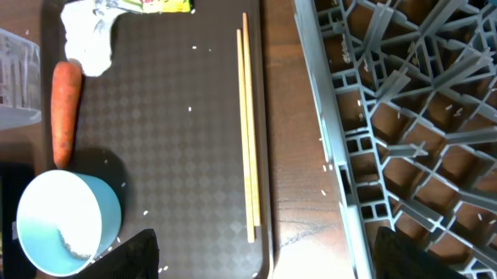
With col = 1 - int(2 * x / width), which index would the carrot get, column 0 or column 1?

column 1

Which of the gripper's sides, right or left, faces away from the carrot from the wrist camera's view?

right

